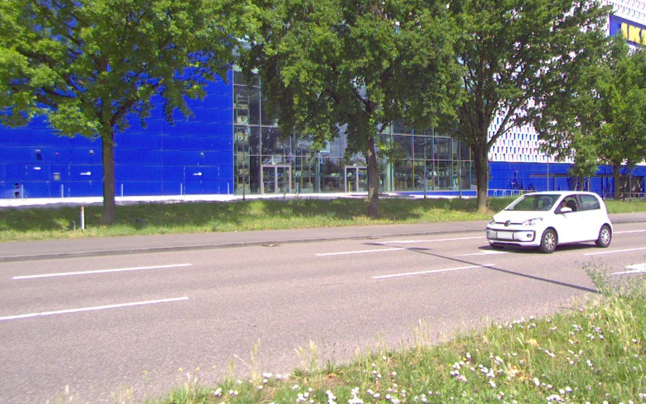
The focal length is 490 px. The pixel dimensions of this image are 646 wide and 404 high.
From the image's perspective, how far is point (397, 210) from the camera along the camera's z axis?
25.4 m

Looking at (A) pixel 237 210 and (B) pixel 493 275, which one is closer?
(B) pixel 493 275

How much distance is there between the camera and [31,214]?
61.3 ft

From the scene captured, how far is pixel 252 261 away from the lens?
33.3 feet

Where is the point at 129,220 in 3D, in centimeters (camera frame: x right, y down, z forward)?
(-715, 63, 1808)

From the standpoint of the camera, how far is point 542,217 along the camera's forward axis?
39.1ft

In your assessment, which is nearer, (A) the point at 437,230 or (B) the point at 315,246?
(B) the point at 315,246

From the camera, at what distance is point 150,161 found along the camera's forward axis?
111 ft

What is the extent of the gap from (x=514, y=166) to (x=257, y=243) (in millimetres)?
47519

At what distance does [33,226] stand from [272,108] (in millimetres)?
12001

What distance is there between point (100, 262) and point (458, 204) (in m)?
23.4

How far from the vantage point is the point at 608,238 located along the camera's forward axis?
13.1 metres

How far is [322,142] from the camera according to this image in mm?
20099

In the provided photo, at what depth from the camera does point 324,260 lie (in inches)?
403

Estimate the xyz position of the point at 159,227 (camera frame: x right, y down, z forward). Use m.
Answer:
(-5.47, 0.82, 16.37)

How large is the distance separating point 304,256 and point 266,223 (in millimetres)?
7917

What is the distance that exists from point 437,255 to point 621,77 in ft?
124

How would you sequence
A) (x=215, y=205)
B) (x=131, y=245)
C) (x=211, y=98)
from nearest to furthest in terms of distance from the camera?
(x=131, y=245)
(x=215, y=205)
(x=211, y=98)

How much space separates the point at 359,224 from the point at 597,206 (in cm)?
857

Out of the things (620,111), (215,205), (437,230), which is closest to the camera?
(437,230)

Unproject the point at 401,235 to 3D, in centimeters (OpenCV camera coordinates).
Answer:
(261, 107, 1635)

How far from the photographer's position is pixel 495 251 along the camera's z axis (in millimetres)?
11387
